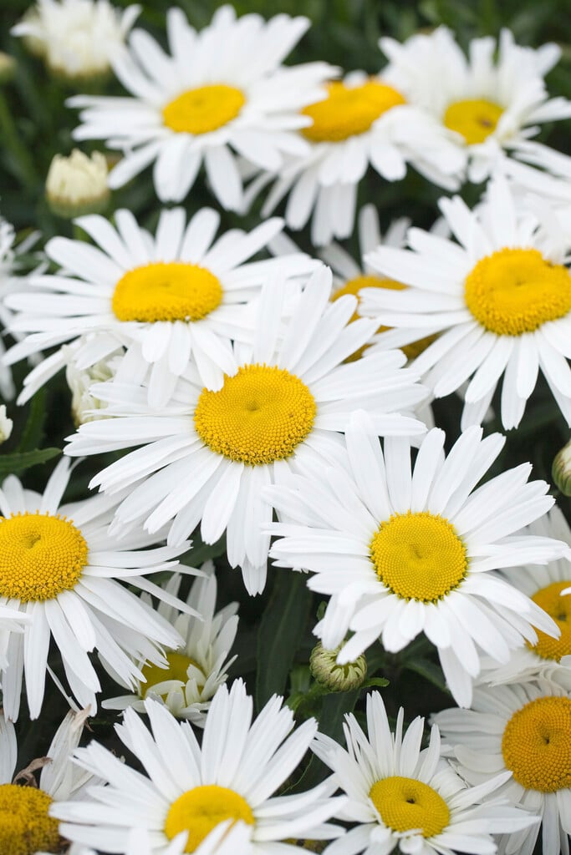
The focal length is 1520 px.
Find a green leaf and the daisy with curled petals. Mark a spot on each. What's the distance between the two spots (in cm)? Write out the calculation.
Green leaf: at (280, 634), depth ≈ 32.3 cm
Daisy with curled petals: at (248, 425), depth ≈ 31.5 cm
Offset in the image plane ≈ 4.5 cm
Depth offset = 32.3 - 31.5 = 0.8 cm
Distance = sqrt(offset in the image plane^2 + depth offset^2) = sqrt(4.5^2 + 0.8^2) = 4.6 cm
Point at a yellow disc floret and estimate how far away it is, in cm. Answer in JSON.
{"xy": [256, 415], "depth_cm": 31.6}
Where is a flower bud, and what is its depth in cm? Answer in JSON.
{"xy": [77, 184], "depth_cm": 39.4}
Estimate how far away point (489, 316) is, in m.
0.35
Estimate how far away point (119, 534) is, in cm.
31.4
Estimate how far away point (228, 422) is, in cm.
31.7
